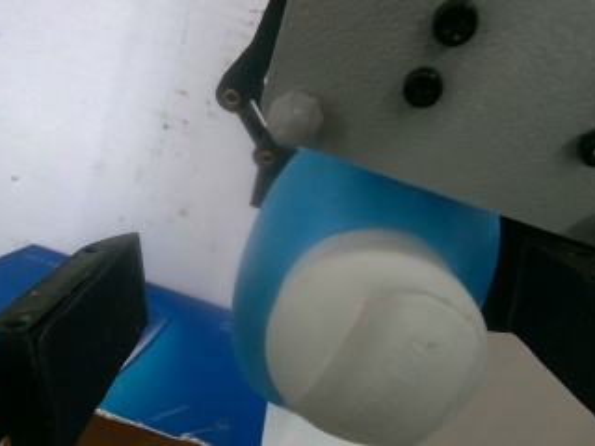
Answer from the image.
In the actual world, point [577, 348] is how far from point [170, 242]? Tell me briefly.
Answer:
Close to 339 mm.
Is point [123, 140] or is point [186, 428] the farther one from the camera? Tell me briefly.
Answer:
That would be point [123, 140].
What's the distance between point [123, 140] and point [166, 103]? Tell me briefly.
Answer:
Around 51 mm, point to point.
